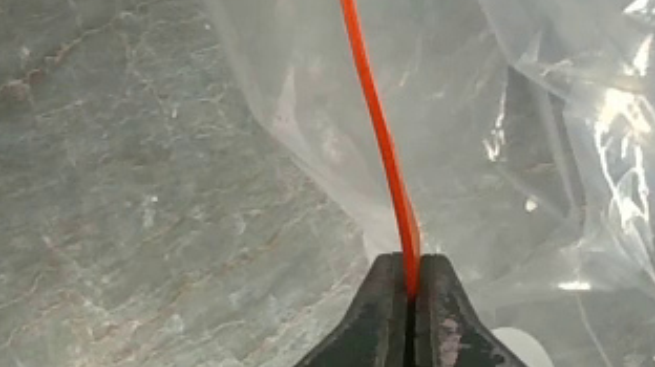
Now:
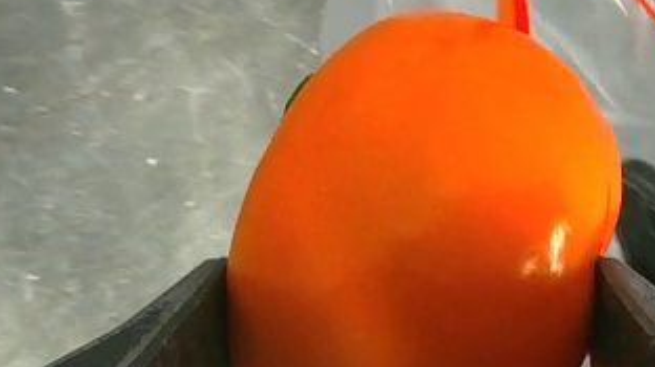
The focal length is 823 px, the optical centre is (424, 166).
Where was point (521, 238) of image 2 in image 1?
moved
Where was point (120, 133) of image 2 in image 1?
[258, 31]
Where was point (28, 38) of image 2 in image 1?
out of view
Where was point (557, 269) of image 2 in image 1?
moved
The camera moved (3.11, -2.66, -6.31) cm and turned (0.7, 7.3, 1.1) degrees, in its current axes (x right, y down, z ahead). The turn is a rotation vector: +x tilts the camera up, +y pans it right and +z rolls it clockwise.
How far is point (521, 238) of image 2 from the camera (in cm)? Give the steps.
Match in image 1: it moved, so can't triangulate
Depth ≈ 12.3 cm
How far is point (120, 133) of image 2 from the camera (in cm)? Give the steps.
Match in image 1: (258, 31)
Lens distortion: small
Corrected for the turn = (258, 31) rotated by (-0.7, -7.3, -1.1) degrees = (143, 41)
Disparity in y = 41 - 133 = -92 px
Pixels from centre = 41 - 166 = -125 px
Depth = (focal length × move down - pixels from centre × move ahead) / disparity = (823 × (-2.66) - (-125) × (-6.31)) / (-92) = (-2189.18 - 788.75) / (-92) = -2977.93 / (-92) = 32.4 cm
